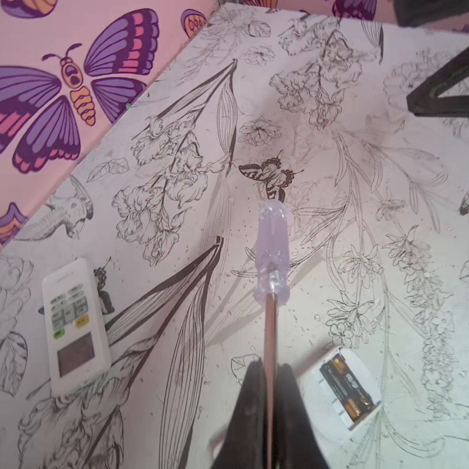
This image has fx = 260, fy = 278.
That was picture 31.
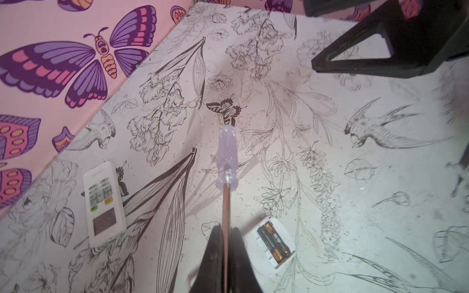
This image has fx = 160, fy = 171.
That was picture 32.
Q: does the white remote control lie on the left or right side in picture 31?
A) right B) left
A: B
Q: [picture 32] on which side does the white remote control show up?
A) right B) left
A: B
